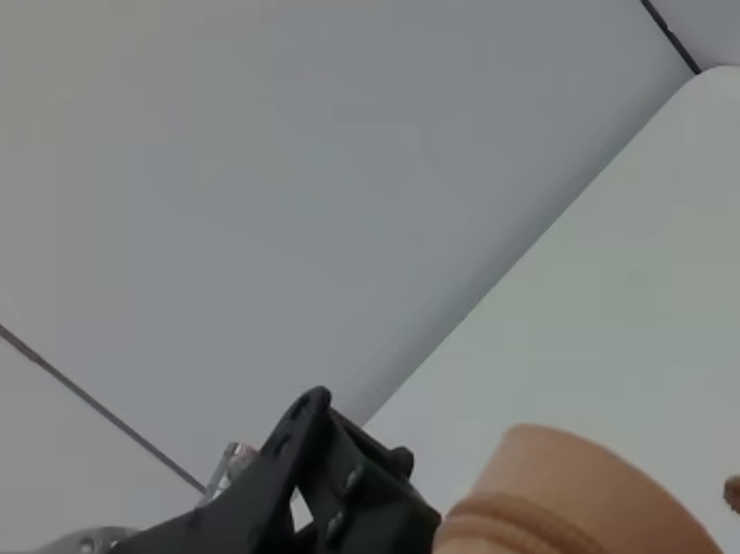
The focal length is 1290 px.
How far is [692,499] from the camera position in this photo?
541 mm

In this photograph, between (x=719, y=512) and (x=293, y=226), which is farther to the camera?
(x=293, y=226)

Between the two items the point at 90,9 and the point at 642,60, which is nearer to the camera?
the point at 90,9

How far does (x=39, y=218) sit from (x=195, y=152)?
8.8 cm

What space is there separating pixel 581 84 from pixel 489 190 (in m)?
0.09

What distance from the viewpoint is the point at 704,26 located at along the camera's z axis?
2.414 ft

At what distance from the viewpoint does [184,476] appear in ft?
2.52

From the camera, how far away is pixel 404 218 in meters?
0.77

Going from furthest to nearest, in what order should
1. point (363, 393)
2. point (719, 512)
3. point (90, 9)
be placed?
point (363, 393) > point (90, 9) > point (719, 512)

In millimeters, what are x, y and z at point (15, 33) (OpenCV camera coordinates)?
(-177, -124, 672)

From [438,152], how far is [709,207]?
171 mm

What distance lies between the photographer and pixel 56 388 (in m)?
0.73

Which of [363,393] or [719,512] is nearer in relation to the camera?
[719,512]

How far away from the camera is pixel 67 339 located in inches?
28.47

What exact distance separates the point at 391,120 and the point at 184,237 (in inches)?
5.37

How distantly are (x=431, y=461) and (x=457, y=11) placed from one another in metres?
0.26

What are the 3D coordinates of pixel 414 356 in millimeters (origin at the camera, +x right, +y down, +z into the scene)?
(28, 49, 798)

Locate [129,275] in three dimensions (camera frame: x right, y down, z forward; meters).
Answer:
(-0.132, -0.001, 0.726)

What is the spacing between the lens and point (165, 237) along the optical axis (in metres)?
0.73

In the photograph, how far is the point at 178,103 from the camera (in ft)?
2.33

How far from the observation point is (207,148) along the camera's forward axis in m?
0.72

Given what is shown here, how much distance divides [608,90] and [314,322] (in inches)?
9.14

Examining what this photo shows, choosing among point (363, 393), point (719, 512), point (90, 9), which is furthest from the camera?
point (363, 393)
